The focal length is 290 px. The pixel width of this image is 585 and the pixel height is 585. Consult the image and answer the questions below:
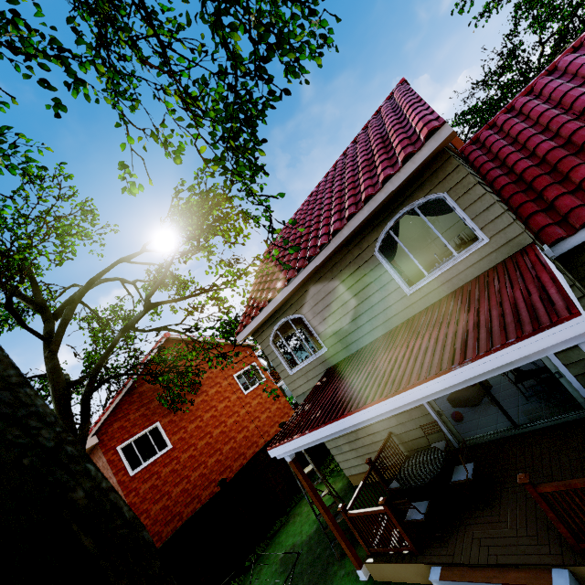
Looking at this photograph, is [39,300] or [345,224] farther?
[39,300]

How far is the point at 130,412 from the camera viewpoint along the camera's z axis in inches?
558

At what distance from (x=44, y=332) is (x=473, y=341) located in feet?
48.7

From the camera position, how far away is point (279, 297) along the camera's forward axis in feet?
29.1

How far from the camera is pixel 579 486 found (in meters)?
3.54

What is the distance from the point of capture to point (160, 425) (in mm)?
14578

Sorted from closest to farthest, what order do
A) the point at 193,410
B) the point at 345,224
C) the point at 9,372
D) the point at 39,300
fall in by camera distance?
the point at 9,372, the point at 345,224, the point at 39,300, the point at 193,410

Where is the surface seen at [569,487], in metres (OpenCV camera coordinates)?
(3.41, 2.41, 3.61)

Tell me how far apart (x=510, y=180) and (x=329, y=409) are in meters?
6.90

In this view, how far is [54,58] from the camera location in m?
3.51

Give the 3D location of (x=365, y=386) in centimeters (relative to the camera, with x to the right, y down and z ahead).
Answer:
(135, 173, 541)

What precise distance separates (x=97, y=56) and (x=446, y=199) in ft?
20.2

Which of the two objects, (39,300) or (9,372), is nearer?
(9,372)

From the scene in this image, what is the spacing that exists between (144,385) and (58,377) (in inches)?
190

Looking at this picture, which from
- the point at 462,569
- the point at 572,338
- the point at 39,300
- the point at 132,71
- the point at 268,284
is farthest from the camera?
the point at 39,300

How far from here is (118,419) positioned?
1375 centimetres

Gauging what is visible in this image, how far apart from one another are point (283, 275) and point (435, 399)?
710cm

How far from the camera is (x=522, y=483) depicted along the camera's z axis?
3.88m

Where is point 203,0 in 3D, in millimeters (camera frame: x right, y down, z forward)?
(-838, -2748, 2752)

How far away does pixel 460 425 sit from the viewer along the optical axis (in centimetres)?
802

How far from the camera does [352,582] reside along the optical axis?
614 centimetres

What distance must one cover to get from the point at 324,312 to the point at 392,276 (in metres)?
2.30

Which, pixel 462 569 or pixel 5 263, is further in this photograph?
pixel 5 263
